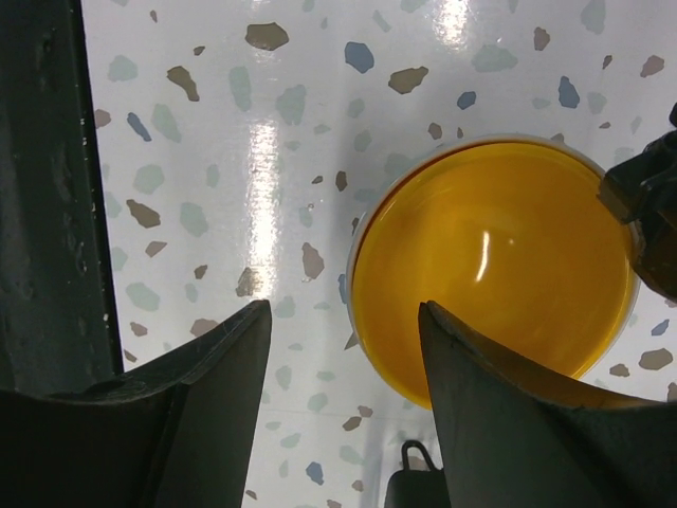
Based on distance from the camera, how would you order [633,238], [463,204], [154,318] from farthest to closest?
[154,318] → [463,204] → [633,238]

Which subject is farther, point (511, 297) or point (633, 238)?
point (511, 297)

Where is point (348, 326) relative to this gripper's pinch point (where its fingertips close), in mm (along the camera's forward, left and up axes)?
(95, -2, -21)

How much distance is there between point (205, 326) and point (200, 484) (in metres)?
0.17

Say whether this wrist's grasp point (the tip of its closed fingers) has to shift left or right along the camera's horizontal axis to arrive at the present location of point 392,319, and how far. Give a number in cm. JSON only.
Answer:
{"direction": "right", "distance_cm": 2.1}

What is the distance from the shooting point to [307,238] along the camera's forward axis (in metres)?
0.23

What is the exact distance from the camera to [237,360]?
0.349 feet

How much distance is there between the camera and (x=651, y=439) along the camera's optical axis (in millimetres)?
41

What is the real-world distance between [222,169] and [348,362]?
0.433ft

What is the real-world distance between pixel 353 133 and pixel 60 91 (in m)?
0.15

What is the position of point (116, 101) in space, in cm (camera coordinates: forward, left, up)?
(21.0, 11.7, 8.1)

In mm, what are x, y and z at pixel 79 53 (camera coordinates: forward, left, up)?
(203, 132, 102)

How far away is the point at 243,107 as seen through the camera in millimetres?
209

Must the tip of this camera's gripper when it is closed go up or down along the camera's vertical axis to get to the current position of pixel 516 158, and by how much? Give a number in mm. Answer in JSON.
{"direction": "up", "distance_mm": 55}

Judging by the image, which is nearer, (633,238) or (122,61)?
(633,238)

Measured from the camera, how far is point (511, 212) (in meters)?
0.18

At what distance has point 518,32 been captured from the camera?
0.638ft

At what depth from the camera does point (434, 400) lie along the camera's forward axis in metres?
0.13

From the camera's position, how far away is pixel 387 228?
0.525 ft

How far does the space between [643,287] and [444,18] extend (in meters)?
0.18

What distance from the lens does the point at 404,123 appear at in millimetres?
209

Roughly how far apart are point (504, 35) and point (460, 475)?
7.53 inches

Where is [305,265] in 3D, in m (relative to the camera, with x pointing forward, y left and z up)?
(0.234, 0.023, -0.003)

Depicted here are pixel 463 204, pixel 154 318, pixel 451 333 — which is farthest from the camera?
pixel 154 318

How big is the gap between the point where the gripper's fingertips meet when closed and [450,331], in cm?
4.7

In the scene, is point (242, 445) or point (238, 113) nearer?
point (242, 445)

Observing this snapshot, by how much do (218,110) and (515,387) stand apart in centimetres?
19.4
